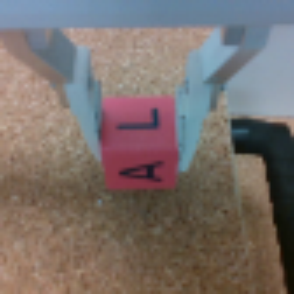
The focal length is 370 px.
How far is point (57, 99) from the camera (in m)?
0.248
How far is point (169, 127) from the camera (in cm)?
17.9
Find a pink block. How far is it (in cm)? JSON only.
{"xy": [138, 141], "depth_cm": 17.4}
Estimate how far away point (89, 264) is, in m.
0.179
